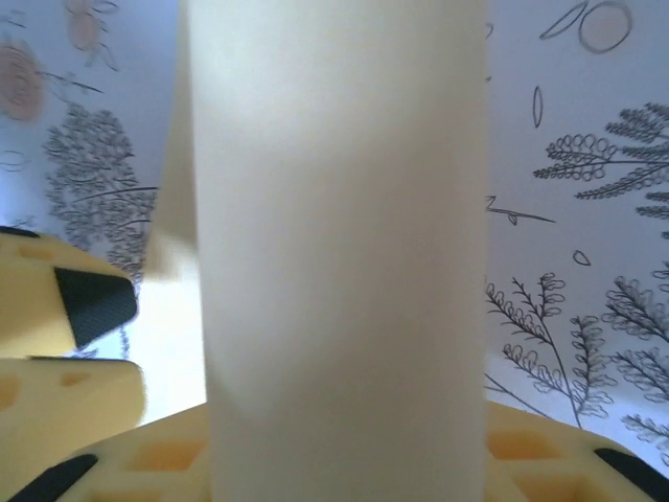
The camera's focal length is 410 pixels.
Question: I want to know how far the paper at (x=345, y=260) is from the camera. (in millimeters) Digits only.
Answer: 47

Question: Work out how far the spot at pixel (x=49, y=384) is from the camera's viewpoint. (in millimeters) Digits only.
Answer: 80

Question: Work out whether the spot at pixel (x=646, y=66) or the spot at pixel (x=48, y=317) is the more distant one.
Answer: spot at pixel (x=48, y=317)

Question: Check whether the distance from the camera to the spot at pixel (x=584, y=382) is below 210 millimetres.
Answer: yes

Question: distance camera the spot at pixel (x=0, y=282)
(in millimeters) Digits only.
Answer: 112

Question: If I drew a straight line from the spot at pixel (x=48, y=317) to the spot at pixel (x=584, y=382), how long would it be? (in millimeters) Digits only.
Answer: 150

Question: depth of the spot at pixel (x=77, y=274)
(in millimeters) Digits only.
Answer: 122

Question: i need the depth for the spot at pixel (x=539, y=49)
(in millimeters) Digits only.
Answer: 88

